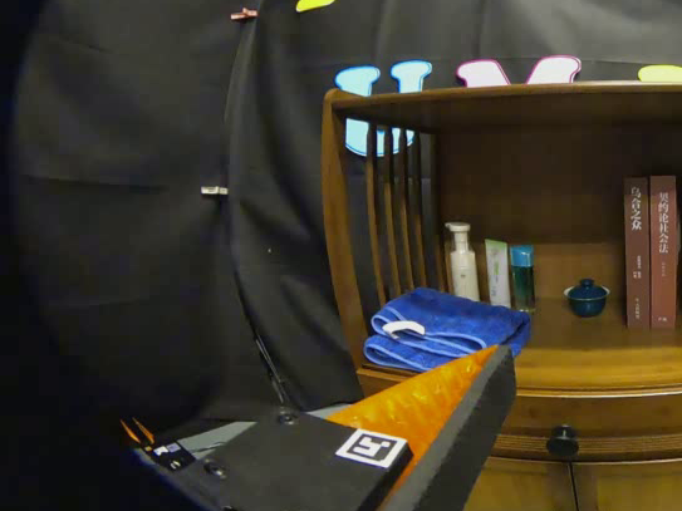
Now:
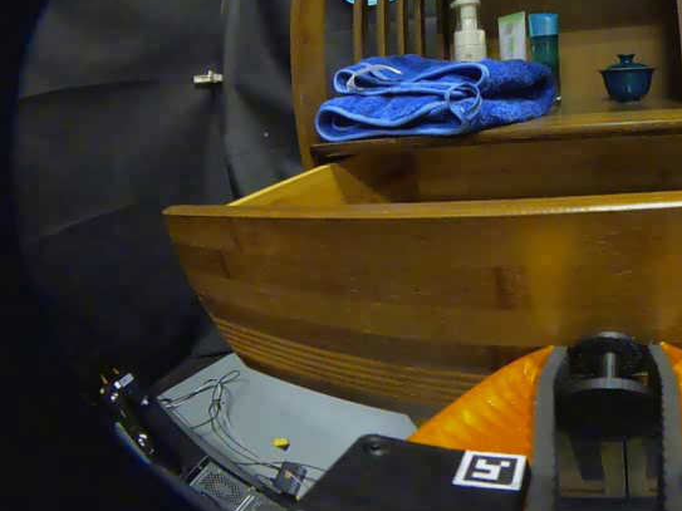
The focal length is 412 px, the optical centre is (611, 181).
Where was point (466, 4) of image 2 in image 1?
[459, 230]
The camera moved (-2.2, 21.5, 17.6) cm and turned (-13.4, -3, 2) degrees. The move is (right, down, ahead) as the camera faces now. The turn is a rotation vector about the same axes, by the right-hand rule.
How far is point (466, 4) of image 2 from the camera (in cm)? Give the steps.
Same point in image 1: (459, 230)
Lens distortion: too large to triangulate
Depth ≈ 47.1 cm
